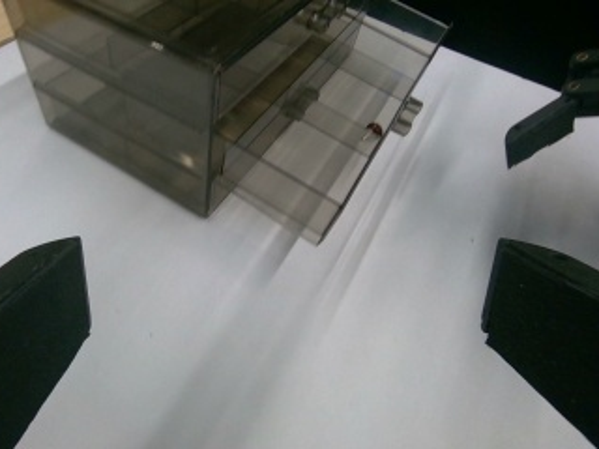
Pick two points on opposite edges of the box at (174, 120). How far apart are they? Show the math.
Actual size ≈ 23.4 cm
Edges: (47, 120), (410, 120)
Size in the image = 410 − 47 = 363 px
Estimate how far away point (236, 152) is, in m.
0.203
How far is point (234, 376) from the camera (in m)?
0.203
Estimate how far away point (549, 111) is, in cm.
21.8
